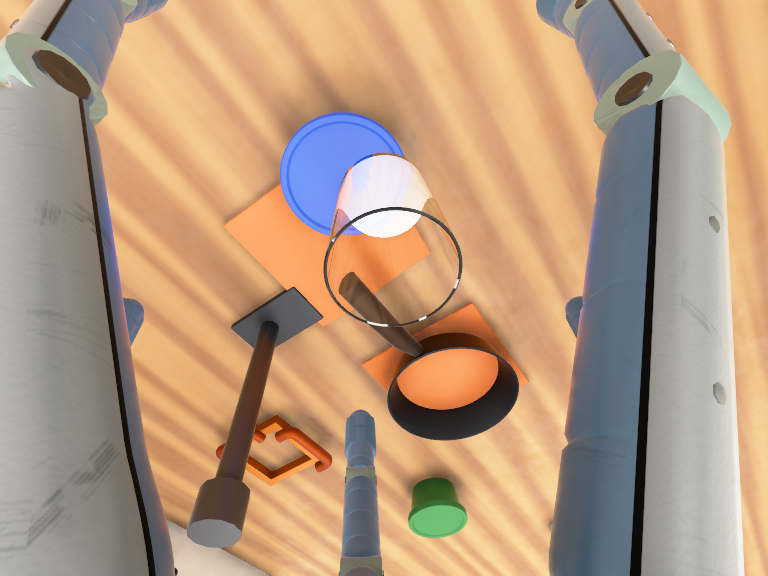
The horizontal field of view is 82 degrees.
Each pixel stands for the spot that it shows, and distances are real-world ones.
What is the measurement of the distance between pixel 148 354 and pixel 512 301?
1.357 feet

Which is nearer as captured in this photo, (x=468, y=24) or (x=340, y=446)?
(x=468, y=24)

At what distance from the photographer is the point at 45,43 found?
0.207ft

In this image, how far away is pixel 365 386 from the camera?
0.547 metres

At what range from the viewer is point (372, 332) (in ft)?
1.645

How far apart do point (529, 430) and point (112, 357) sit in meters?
0.635

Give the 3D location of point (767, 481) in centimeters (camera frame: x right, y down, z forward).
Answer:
(60.9, 30.7, 70.4)

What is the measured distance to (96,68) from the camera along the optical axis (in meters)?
0.072

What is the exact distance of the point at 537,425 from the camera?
0.603 m

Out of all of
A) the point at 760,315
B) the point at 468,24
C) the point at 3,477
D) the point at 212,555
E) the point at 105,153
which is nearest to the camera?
the point at 3,477

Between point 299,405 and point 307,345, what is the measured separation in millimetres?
100

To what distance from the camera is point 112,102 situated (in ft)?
1.180

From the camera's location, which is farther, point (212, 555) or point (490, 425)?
point (212, 555)

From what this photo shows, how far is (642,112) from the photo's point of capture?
0.062 meters

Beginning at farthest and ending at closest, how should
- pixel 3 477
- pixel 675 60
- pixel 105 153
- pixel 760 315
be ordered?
pixel 760 315, pixel 105 153, pixel 675 60, pixel 3 477

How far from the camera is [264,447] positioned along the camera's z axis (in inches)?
23.62

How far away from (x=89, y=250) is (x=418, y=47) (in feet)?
1.170

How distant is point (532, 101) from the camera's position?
375mm

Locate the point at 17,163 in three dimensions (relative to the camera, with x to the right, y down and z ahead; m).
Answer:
(-0.042, -0.014, 0.050)

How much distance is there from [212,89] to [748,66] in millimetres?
442

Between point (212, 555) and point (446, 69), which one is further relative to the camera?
point (212, 555)

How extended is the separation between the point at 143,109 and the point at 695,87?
0.404 metres

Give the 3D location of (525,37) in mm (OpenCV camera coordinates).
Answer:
(111, -197, 349)
